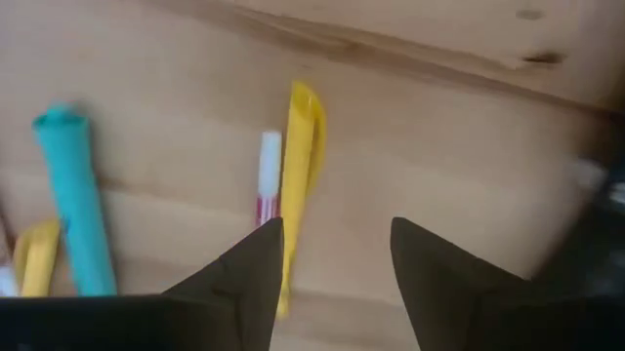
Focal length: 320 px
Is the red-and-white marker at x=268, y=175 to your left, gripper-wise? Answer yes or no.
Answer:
Yes
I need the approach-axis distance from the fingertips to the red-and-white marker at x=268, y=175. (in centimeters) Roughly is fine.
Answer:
About 4 centimeters
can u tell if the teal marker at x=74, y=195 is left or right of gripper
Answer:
Left
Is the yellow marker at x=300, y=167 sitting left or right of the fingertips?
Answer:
Left
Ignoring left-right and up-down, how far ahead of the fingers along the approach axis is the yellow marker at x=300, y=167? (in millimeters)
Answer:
About 37 millimeters
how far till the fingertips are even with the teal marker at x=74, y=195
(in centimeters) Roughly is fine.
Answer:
About 3 centimeters
